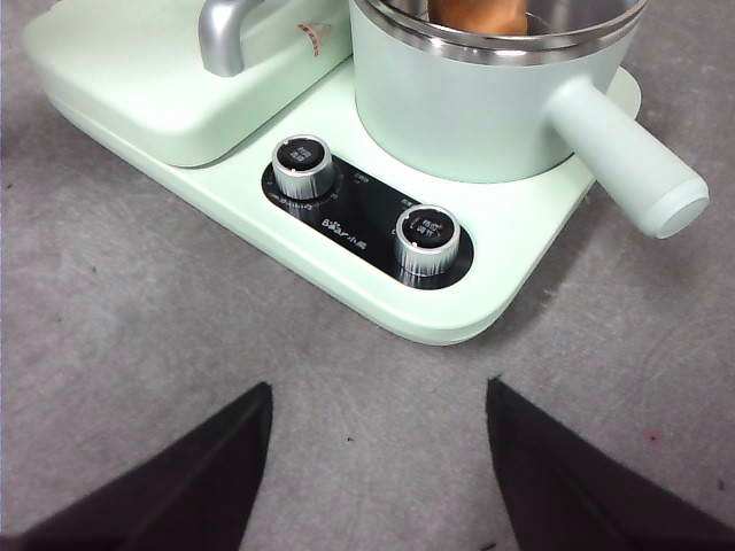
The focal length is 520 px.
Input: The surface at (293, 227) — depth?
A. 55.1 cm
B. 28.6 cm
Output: B
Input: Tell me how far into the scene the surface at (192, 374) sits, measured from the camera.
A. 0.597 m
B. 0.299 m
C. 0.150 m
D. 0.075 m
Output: B
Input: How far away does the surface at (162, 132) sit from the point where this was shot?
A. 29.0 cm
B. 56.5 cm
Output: A
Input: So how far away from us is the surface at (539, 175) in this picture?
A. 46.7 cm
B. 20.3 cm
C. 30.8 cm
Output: C
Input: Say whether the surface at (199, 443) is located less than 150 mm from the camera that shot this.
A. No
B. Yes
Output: B
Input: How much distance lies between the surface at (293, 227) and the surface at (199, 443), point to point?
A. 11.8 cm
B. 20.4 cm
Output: B
